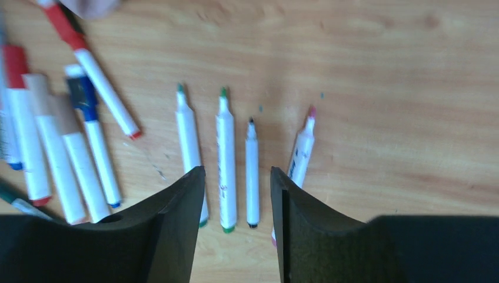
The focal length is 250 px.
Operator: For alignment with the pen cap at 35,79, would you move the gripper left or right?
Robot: Left
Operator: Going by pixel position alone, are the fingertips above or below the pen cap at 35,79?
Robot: Below
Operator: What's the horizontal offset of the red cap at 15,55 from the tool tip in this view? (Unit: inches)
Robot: Left 6.4 inches
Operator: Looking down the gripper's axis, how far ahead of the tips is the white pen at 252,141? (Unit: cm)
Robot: 3.8 centimeters
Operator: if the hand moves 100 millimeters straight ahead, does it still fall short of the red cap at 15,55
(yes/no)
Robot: No
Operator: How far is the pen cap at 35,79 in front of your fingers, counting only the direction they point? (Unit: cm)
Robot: 7.0 centimeters
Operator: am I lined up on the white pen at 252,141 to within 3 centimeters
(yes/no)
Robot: Yes
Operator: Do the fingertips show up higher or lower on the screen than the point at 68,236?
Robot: Higher
